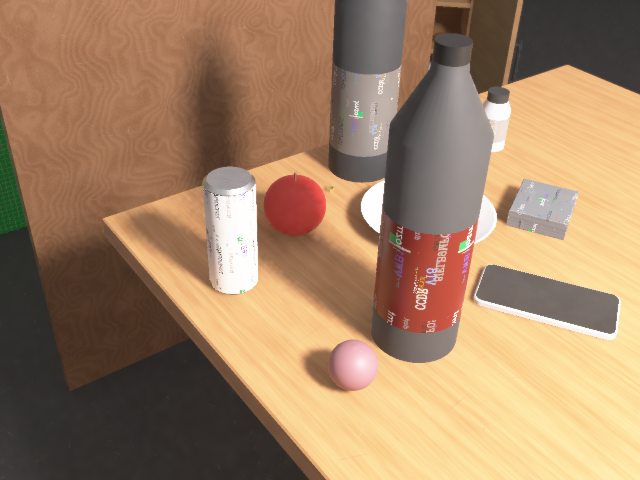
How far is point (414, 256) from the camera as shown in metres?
0.657

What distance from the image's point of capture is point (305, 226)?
866mm

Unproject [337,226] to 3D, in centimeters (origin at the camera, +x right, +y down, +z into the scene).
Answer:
(2.2, -1.7, 91.7)

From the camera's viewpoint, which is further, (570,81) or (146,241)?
(570,81)

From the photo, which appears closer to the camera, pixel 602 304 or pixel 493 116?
pixel 602 304

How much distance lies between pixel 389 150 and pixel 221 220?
201 millimetres

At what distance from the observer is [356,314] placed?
2.577 feet

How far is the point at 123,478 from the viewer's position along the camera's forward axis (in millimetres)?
1342

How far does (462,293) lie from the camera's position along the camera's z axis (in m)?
0.703

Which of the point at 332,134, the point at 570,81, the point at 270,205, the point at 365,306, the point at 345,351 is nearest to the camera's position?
the point at 345,351

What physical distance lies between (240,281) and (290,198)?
0.122 meters

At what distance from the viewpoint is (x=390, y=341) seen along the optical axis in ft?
2.384

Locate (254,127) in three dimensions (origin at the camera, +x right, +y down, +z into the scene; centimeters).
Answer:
(-12.8, -22.0, 145.6)

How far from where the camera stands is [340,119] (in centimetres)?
96.1

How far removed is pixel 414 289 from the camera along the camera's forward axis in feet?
2.222

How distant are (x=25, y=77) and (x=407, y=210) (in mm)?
761

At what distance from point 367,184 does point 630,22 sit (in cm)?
290.4
